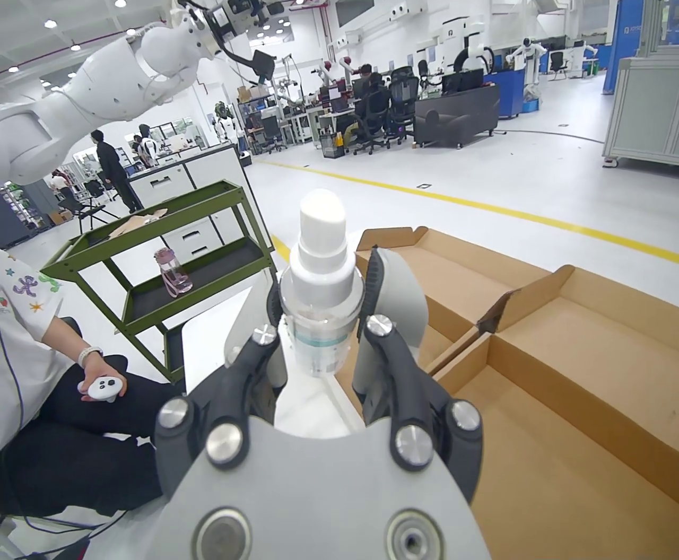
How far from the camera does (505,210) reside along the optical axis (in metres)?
1.710

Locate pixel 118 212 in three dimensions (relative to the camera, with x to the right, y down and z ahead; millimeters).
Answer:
(-3523, -910, 4137)

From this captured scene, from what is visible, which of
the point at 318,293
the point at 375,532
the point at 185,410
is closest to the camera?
the point at 375,532

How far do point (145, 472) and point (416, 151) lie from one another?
3.948m

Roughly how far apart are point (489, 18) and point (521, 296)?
20.940 ft

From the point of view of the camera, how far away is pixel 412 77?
350.1 cm

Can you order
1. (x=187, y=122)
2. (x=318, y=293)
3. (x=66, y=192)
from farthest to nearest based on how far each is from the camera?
(x=187, y=122) > (x=66, y=192) > (x=318, y=293)

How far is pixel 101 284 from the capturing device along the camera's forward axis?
243.5 cm

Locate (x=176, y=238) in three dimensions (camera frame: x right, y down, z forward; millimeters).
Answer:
(-1101, -206, 1820)

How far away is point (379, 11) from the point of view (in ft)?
16.875

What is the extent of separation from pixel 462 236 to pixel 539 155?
1648 millimetres

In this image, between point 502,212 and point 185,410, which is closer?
point 185,410

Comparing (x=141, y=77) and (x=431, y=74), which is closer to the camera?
(x=141, y=77)

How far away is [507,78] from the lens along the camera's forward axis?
10.569 ft

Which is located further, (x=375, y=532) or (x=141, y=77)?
(x=141, y=77)

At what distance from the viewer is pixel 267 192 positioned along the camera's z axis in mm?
3651

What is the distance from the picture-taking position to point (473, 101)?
2832 mm

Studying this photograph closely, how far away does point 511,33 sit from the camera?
13.323 ft

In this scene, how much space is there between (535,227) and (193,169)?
2.192 metres

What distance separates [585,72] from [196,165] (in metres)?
6.921

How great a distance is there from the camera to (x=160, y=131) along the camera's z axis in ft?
16.755

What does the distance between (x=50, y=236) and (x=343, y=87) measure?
568.2 centimetres

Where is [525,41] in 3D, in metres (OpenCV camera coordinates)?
(3.288, -3.740, 3.760)
